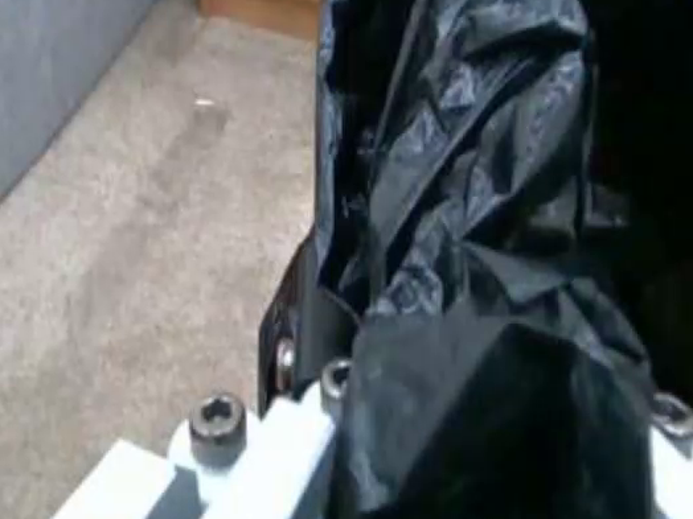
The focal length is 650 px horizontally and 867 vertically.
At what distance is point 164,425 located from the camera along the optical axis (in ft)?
1.744

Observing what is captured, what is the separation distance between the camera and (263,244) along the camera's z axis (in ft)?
2.247

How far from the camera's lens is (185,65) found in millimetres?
881

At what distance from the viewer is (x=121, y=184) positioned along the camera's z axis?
2.326 ft

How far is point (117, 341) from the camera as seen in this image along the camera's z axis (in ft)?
1.891

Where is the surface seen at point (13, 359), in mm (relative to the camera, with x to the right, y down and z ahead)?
(-284, 64, 547)

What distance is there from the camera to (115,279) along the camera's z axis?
623 mm

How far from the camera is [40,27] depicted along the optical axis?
668 mm

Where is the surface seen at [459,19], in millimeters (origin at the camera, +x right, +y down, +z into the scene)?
(26, -41, 146)

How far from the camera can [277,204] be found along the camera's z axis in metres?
0.728

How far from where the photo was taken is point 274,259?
2.207 feet

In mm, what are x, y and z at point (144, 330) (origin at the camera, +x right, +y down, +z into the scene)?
(-185, 49, 590)
